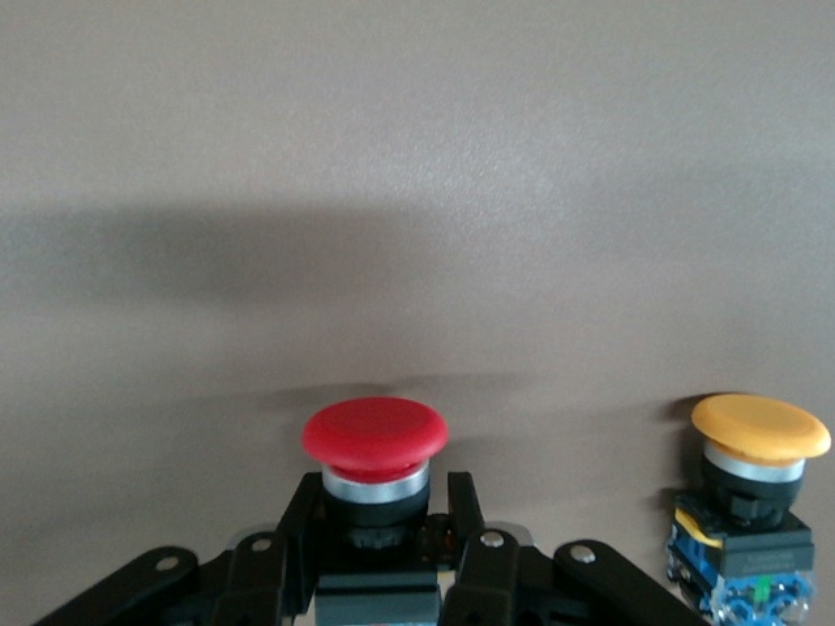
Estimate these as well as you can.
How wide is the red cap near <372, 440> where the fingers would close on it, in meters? around 0.038 m
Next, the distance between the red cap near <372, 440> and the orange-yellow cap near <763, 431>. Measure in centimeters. around 12.6 cm
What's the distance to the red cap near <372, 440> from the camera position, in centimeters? around 12.7 cm
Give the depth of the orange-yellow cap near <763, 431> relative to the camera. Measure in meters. around 0.160 m
